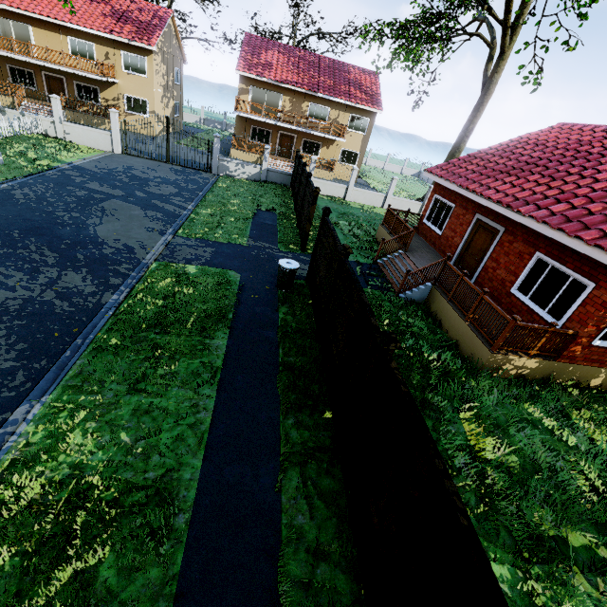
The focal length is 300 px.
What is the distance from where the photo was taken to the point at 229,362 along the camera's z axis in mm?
6664

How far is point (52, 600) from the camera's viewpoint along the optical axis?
3.21m

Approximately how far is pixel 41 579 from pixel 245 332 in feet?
16.6

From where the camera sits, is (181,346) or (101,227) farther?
(101,227)

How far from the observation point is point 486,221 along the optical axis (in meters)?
11.3

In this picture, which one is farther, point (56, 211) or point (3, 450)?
point (56, 211)

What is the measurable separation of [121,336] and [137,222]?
7.04m

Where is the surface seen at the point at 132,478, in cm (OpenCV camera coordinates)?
(-247, 252, 438)

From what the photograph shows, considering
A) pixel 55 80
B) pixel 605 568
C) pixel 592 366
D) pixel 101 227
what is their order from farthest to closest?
1. pixel 55 80
2. pixel 101 227
3. pixel 592 366
4. pixel 605 568

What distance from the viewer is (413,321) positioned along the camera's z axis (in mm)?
9656

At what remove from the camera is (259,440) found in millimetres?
5305

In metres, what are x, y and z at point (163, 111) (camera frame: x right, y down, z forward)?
(-13.76, -18.90, 29.86)

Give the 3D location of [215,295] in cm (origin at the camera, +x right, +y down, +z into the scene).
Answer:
(-253, -23, 877)

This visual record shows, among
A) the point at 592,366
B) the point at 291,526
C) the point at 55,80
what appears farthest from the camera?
the point at 55,80

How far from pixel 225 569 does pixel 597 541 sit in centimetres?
589

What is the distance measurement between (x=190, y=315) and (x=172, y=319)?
1.39 feet

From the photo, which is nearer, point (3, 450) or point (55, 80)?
point (3, 450)

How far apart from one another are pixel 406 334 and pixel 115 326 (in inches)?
299

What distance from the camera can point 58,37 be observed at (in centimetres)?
2447

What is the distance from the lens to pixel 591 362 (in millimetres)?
8258

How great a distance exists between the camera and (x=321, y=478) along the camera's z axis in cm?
496

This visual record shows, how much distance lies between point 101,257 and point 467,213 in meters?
13.5

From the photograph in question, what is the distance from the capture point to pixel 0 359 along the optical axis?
222 inches
